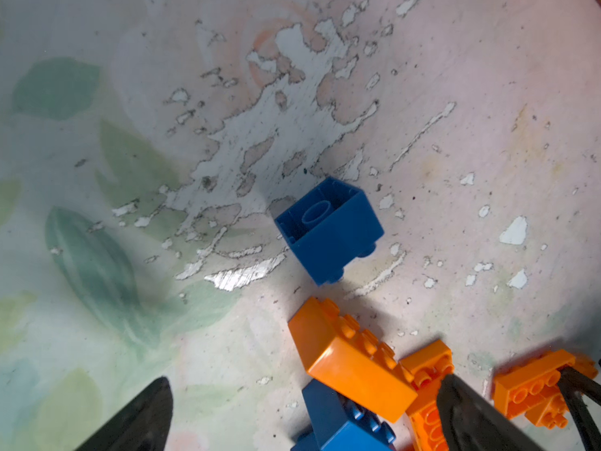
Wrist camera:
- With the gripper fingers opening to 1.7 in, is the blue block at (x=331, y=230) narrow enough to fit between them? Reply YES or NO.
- YES
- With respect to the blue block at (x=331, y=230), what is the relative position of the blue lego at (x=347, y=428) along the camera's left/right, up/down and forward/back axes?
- 0.4 in to the right; 3.4 in down; 1.3 in forward
